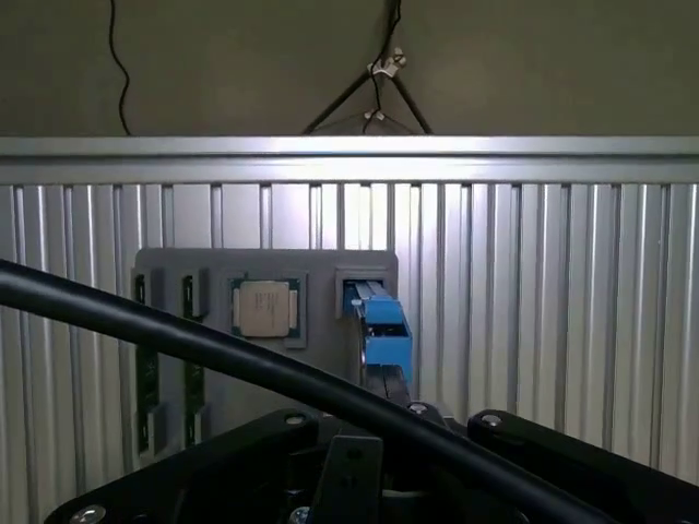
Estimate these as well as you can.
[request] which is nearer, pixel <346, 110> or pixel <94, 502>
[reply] Pixel <94, 502>
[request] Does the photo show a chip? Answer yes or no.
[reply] Yes
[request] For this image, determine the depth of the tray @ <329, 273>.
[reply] Approx. 33.4 cm
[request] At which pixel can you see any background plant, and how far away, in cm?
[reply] Not in the image
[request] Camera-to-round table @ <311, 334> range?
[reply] No round table in view
